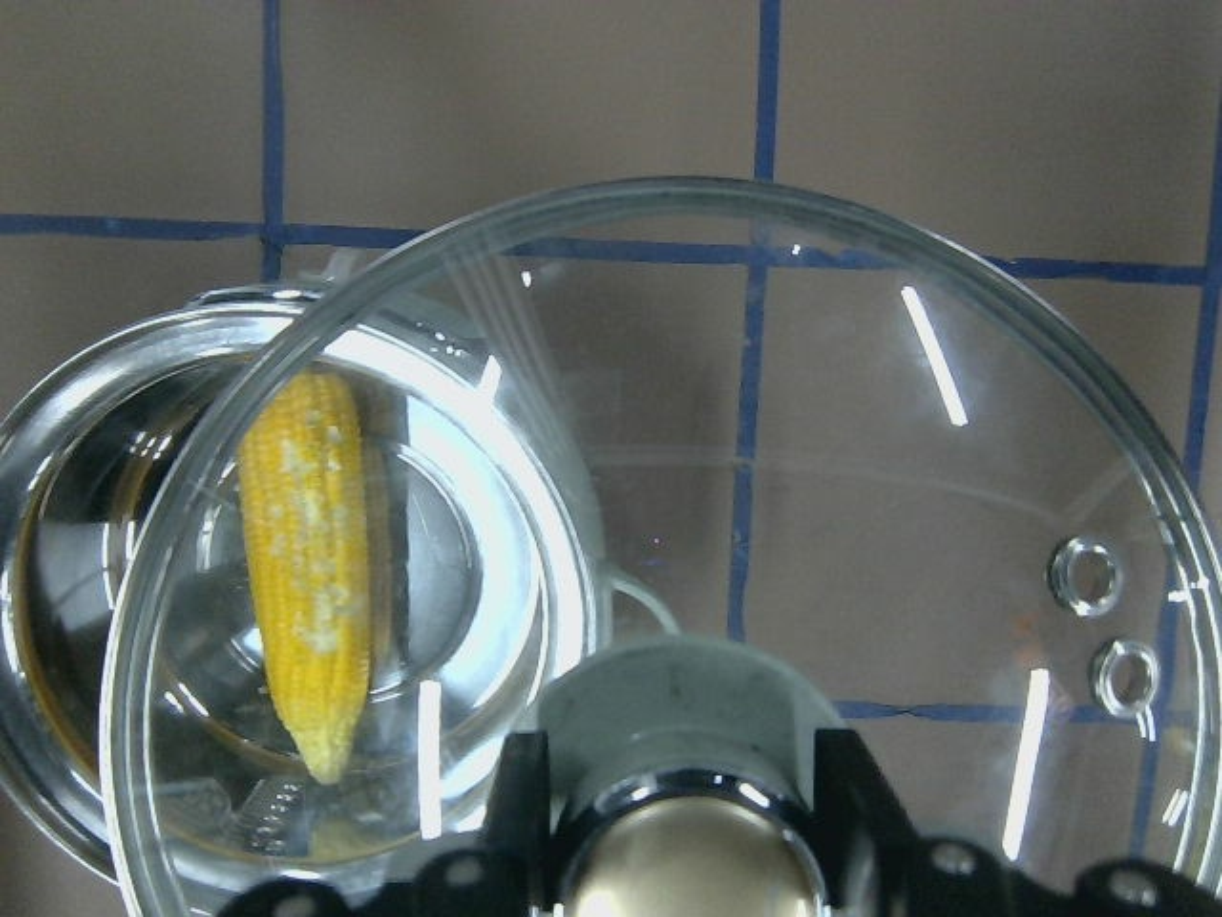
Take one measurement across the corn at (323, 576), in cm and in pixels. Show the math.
True size ≈ 4.7 cm
Edge pixels: (250, 581), (368, 574)
Size in the image = √((368 − 250)² + (581 − 574)²) = 118 px
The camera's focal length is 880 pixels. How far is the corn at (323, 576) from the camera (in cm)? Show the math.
Depth = focal length × true size / size in the image = 880 × 4.7 / 118 = 35.1 cm
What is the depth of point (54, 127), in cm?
42.8
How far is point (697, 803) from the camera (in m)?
0.130
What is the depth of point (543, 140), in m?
0.436
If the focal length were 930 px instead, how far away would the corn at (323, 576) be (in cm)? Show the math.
Depth = focal length × true size / size in the image = 930 × 4.7 / 118 = 37.0 cm
